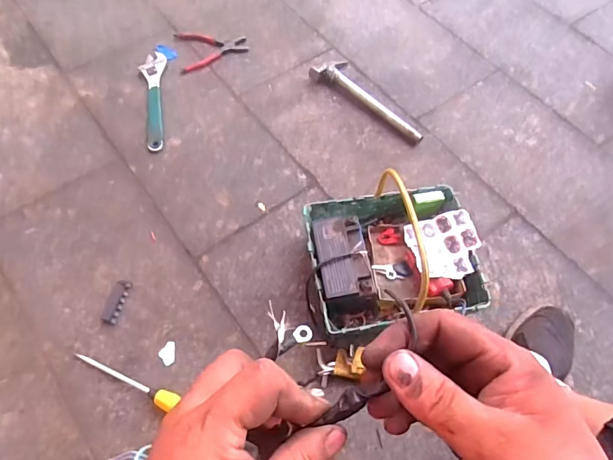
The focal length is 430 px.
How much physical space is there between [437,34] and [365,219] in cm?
66.9

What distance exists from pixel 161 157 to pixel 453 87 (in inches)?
28.79

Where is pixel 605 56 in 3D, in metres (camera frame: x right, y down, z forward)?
(0.800, -0.466, 1.203)

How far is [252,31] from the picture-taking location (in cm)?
115.9

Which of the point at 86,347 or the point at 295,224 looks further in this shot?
the point at 295,224

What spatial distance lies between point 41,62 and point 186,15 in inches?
15.41

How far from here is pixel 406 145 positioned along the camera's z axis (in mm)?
1003

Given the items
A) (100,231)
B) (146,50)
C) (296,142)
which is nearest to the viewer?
(100,231)

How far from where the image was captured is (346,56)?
1139 mm

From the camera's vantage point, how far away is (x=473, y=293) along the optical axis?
75.3 cm

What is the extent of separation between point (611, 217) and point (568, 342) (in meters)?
0.354

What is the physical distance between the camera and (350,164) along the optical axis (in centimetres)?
96.5

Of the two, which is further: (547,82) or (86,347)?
(547,82)

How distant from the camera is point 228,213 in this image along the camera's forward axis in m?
0.883

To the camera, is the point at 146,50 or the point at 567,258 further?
the point at 146,50

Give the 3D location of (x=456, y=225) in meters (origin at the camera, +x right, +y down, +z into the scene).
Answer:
(0.262, -0.008, 0.776)

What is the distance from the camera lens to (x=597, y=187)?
99.2 centimetres

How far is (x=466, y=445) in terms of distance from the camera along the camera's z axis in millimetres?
204

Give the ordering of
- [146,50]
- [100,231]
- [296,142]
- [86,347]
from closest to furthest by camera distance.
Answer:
[86,347] < [100,231] < [296,142] < [146,50]

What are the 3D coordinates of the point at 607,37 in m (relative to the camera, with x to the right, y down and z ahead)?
(0.843, -0.541, 1.258)

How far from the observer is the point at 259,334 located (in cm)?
76.9

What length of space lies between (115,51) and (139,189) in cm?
44.0

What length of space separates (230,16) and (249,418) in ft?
3.925
